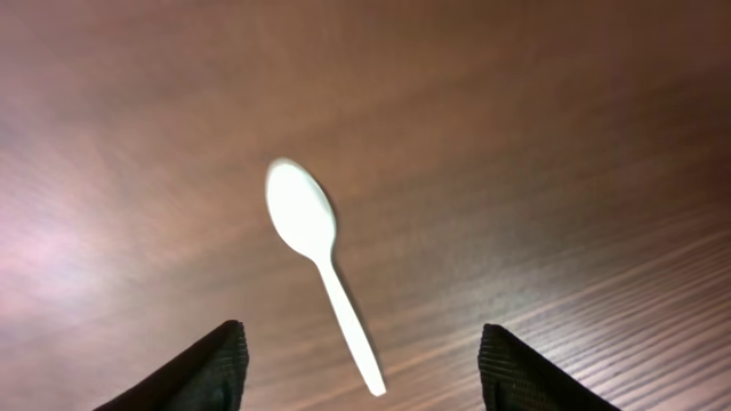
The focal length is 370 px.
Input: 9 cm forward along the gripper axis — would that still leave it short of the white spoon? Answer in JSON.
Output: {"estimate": true}
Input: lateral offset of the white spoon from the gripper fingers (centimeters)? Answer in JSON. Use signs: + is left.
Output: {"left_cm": 4.1}
